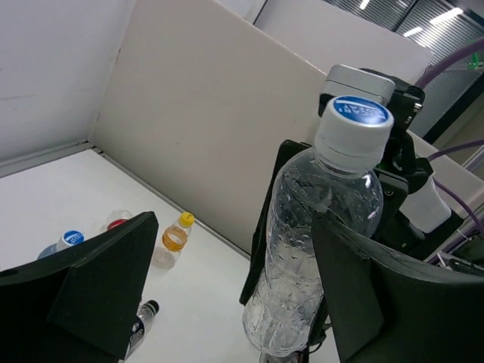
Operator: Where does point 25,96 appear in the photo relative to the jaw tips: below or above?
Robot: Above.
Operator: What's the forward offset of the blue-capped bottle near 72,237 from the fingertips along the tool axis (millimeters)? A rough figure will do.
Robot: 112 mm.
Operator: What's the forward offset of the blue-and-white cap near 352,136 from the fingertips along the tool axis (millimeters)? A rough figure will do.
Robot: 11 mm.
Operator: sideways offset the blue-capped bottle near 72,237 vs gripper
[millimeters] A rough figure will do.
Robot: Left 218 mm.
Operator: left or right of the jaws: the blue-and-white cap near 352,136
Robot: Right.
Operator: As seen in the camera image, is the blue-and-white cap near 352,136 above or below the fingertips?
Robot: Above.
